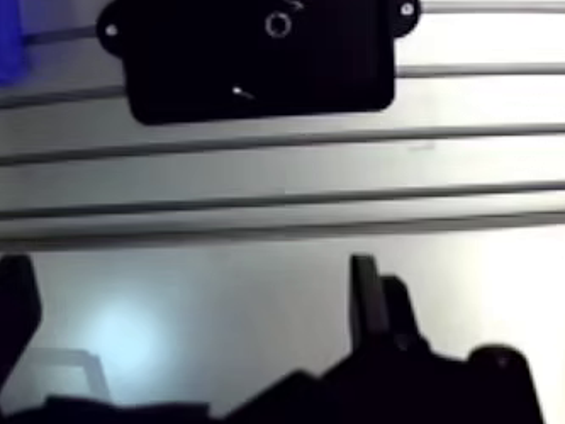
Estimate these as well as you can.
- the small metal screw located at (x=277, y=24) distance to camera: 0.467 m
